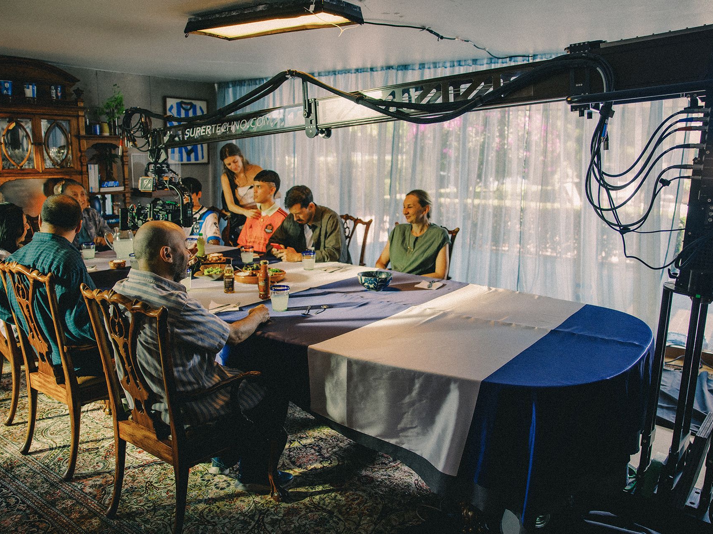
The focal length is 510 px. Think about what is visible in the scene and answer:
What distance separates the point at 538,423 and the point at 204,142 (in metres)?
1.95

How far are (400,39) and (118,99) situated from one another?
3.13 m

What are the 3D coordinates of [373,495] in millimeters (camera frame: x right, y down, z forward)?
(73, 971, 2171)

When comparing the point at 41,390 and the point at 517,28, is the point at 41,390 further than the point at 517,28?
No

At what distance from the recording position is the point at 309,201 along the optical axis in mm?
3668

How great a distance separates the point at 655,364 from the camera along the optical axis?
1771 mm

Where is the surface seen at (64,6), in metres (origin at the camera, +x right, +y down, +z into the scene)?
(-1.65, -1.48, 2.87)

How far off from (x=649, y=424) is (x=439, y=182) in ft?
10.6

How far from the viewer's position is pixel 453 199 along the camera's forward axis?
15.5 feet

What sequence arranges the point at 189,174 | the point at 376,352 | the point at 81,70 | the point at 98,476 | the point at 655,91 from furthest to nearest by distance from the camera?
1. the point at 189,174
2. the point at 81,70
3. the point at 98,476
4. the point at 376,352
5. the point at 655,91

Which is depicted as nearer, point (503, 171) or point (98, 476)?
point (98, 476)

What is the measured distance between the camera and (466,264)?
187 inches

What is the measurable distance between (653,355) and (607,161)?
86.6 inches

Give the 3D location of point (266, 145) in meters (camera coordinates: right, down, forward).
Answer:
(-1.08, -1.47, 6.16)

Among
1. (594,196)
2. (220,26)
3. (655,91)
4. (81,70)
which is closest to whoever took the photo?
(655,91)

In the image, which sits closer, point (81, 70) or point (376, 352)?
point (376, 352)

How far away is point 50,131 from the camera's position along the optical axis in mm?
4694

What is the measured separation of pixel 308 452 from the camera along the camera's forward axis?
2497 mm

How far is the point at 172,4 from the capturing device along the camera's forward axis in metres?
2.79

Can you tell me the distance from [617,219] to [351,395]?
1032 mm

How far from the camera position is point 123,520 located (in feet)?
6.58

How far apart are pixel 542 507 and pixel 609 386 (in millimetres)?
424

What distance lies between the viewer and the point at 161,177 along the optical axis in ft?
8.15
